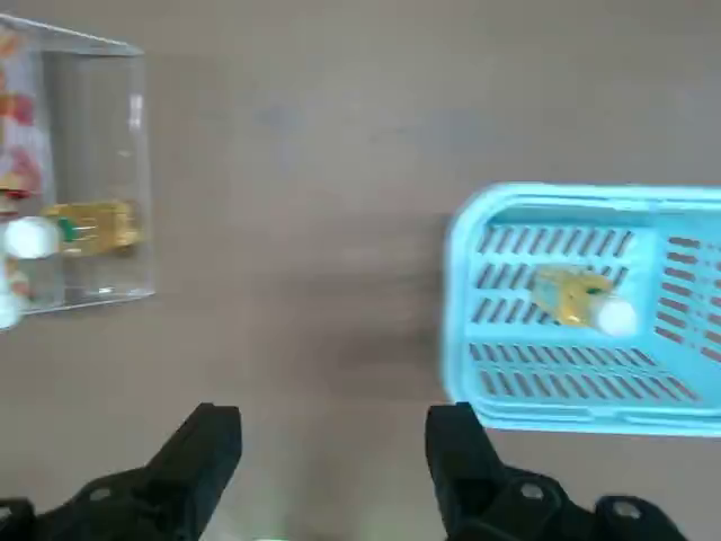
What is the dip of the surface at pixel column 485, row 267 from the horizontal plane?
2°
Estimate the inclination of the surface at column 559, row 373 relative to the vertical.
5°
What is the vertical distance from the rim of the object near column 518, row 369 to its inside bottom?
0.181 m
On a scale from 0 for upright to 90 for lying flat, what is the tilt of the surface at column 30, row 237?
85°
